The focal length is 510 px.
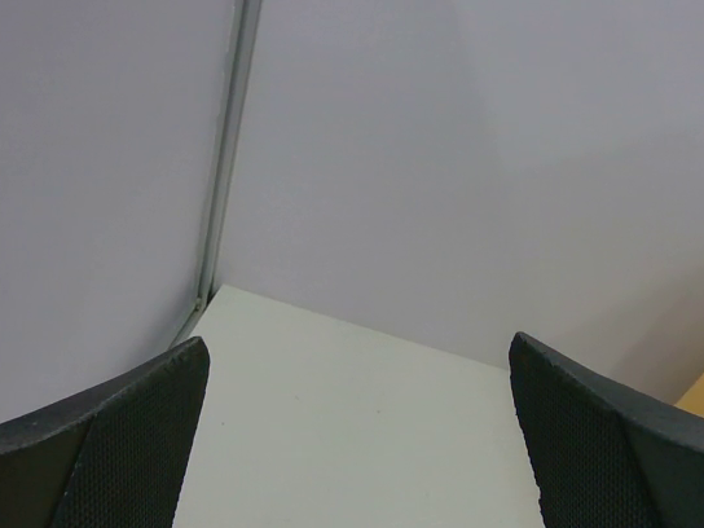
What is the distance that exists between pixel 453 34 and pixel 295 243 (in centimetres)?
42.2

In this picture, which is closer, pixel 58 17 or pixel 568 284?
pixel 58 17

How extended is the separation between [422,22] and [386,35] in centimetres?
5.4

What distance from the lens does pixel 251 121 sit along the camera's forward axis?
815 mm

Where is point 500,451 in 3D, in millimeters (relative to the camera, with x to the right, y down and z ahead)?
(235, 297, 787)

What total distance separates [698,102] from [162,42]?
0.722 m

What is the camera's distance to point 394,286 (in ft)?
3.034

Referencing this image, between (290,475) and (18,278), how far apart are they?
40.5cm

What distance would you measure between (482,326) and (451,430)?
8.82 inches

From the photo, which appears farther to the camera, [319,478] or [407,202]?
[407,202]

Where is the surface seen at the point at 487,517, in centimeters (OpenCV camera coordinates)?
(18.6, 34.7, 67.5)

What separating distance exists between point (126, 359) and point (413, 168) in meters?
0.514

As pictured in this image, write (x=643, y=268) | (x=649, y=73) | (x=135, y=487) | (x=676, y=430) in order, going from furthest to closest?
(x=643, y=268)
(x=649, y=73)
(x=135, y=487)
(x=676, y=430)

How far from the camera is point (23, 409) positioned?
0.467 meters

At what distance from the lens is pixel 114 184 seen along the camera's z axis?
517mm

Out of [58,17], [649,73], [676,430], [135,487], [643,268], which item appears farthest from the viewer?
[643,268]

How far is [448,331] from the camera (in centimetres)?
95.6

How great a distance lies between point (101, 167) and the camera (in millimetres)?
481

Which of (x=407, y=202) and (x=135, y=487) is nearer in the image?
(x=135, y=487)

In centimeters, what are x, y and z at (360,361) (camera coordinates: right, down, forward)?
(1.5, 17.1, 87.9)

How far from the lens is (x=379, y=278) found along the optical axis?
92.1 centimetres

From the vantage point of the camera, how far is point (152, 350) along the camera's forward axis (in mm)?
796

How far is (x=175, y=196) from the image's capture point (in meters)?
0.703
